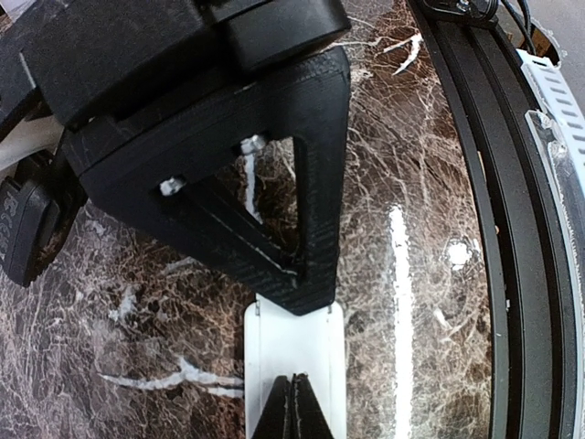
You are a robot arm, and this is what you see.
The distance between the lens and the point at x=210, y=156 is 0.068 m.
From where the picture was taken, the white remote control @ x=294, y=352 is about 0.111 m away.
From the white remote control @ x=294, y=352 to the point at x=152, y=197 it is 0.077 m.
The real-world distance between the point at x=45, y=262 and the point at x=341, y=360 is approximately 0.126 m.
